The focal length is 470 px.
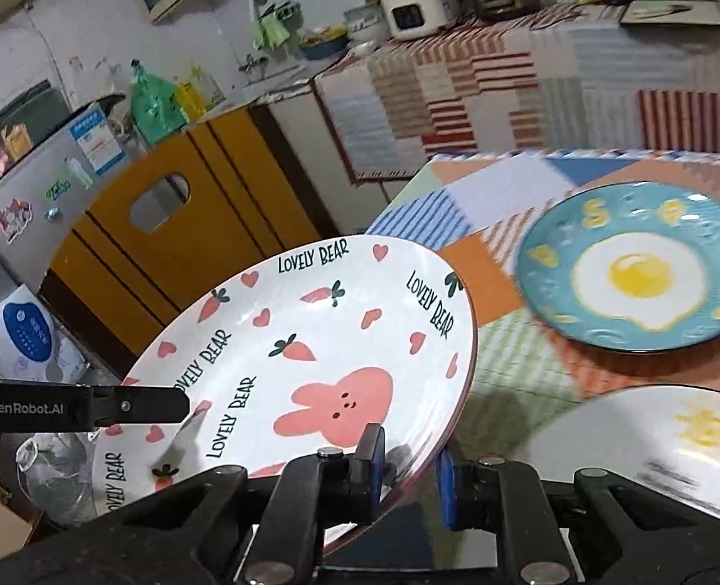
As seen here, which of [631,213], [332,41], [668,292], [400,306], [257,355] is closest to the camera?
[400,306]

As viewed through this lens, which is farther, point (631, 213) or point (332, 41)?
point (332, 41)

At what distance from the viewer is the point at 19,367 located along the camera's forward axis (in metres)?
1.201

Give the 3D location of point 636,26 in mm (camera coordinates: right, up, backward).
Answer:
(627, 656, -832)

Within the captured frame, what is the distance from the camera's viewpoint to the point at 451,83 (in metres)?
1.265

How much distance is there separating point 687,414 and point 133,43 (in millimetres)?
2552

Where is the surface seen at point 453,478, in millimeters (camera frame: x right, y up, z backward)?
(20, -41, -96)

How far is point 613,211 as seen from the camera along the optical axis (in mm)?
365

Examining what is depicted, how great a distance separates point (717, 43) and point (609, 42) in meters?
0.275

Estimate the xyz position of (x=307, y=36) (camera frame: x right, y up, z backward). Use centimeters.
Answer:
(-24.6, 110.1, -178.5)

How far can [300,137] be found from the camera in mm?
1775

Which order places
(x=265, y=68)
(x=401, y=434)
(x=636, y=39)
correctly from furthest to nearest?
1. (x=265, y=68)
2. (x=636, y=39)
3. (x=401, y=434)

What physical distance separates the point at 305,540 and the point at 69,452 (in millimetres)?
1566

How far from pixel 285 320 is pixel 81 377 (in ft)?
4.954

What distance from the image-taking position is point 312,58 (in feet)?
5.721

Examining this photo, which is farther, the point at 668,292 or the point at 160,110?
the point at 160,110

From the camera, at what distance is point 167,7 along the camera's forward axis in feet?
5.970

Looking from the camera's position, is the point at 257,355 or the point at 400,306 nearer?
the point at 400,306

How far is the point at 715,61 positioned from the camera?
0.759m

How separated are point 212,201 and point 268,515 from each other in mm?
598

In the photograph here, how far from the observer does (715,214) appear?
0.975 feet

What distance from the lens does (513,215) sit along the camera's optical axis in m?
0.454

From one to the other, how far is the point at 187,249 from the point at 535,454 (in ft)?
1.686
